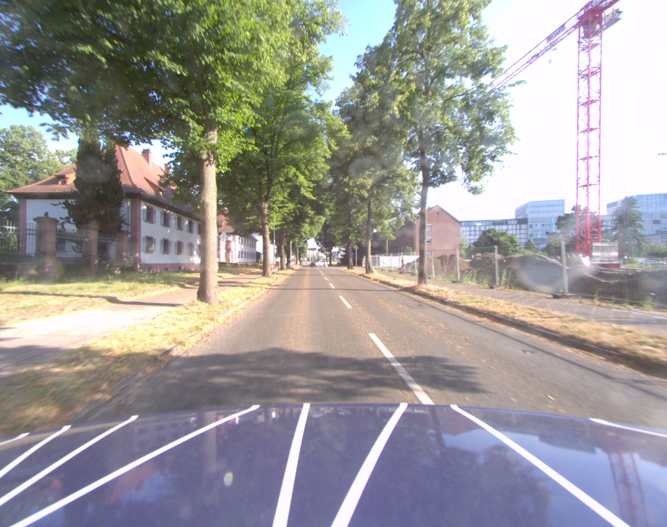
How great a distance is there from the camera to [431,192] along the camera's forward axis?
56.0ft

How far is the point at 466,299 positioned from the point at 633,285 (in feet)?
52.4

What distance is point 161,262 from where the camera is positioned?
28026 millimetres

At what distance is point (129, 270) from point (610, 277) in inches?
1402

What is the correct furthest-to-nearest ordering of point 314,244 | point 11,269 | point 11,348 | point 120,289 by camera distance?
point 314,244, point 11,269, point 120,289, point 11,348

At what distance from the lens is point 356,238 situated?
130ft

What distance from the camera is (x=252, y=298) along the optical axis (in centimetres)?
1161

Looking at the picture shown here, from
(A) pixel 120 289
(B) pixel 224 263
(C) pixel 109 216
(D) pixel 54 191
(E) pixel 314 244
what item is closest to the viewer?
(A) pixel 120 289

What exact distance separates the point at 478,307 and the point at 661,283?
17771 mm

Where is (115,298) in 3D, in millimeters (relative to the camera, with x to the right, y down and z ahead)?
(-7700, 1236, 9393)

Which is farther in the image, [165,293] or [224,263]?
[224,263]

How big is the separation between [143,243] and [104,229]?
14.6ft

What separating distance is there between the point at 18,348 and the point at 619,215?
4522 inches

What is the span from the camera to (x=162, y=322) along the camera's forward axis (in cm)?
664

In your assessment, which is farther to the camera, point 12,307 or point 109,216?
point 109,216

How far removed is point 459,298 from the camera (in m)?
12.0

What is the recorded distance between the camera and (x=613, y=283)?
20.8m

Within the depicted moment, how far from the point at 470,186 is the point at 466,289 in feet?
17.6

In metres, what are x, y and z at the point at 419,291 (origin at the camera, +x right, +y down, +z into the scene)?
(3.84, 1.29, 13.67)

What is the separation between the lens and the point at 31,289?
10.9 meters

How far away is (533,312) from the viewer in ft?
29.7

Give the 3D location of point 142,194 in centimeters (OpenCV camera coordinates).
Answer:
(-1696, -606, 2374)

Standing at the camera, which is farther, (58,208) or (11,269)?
(58,208)
